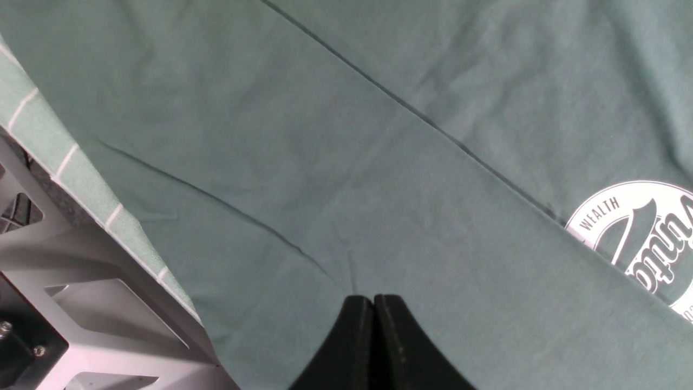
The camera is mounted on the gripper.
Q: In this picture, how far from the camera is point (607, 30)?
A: 0.254 m.
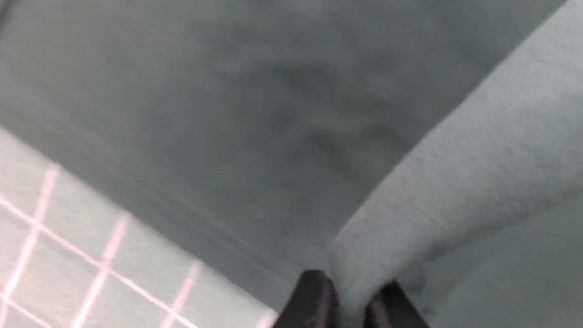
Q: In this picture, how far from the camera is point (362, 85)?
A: 0.228 m.
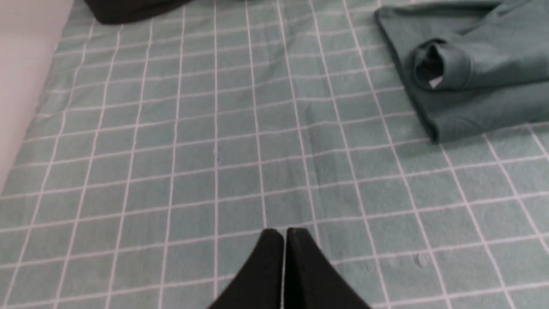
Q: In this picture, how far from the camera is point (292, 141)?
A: 0.432 m.
